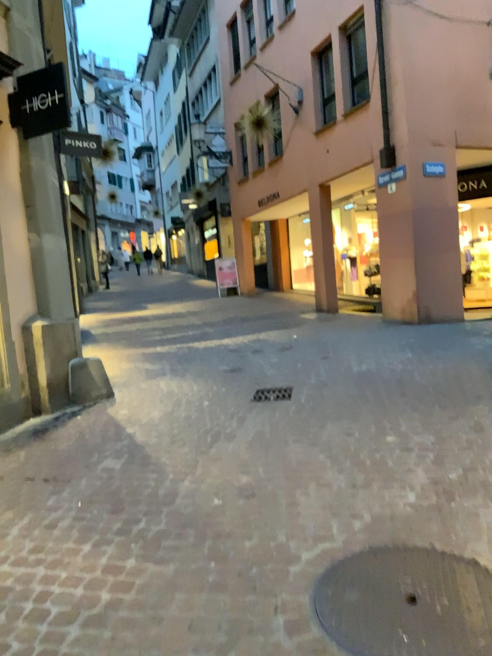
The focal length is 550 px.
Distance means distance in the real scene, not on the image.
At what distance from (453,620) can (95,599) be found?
1317 millimetres

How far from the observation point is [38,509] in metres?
2.95

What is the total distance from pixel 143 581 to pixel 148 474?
3.58 ft

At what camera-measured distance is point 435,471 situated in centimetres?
294

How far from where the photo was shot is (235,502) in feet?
9.37

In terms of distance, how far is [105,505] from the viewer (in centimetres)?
294

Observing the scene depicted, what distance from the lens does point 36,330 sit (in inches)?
192

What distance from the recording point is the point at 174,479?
321cm

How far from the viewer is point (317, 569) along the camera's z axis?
219cm

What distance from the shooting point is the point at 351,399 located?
14.4 ft

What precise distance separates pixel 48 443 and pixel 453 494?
2785mm

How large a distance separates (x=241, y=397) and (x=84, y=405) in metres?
1.37

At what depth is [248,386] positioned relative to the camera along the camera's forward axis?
4891 millimetres

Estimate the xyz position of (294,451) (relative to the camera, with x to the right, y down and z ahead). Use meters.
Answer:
(0.31, 0.82, 3.46)

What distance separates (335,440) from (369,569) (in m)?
1.46

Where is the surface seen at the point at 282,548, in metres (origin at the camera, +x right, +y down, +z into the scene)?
(0.16, 0.98, 2.37)

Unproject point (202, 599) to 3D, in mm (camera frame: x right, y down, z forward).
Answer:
(-160, 1050, 2066)
